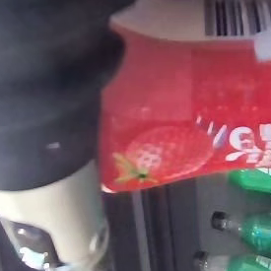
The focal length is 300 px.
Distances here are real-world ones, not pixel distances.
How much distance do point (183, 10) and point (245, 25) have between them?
0.021 metres

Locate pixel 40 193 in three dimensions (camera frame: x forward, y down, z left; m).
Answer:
(0.095, 0.018, 0.029)

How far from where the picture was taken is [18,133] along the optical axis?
78mm

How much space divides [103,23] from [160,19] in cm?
3.3

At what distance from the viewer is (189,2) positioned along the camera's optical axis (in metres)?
0.094

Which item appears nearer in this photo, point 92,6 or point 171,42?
point 92,6

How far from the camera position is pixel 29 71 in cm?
6.4

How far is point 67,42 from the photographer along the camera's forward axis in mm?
64

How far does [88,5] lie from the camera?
0.197 ft

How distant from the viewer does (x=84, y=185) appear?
0.319ft

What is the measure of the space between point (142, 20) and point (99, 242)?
0.083m

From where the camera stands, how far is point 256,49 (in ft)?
0.344

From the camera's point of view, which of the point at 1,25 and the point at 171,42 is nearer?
the point at 1,25

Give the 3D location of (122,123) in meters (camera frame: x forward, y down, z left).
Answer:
(0.116, -0.005, 0.005)

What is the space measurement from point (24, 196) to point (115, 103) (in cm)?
4.0

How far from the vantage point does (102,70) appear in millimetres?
73

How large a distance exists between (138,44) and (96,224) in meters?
0.066

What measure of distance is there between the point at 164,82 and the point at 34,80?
0.066m

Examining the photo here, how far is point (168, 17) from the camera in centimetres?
9.4

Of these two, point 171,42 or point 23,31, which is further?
point 171,42

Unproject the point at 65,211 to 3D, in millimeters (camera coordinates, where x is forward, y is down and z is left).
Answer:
(100, 25, 23)
